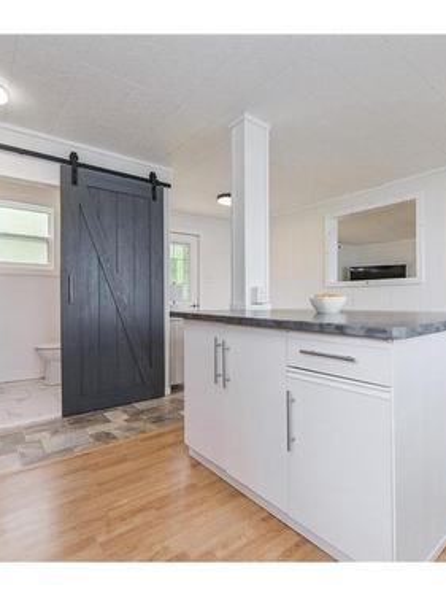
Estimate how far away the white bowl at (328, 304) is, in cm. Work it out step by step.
Edges: (310, 301), (345, 302)
Real size ≈ 17.6 cm
Apparent size = √((345 - 310)² + (302 - 301)²) = 35 px
Focal length ≈ 350 px
Distance from the camera = focal length · real size / apparent size = 350 · 17.6 / 35 = 176.0 cm
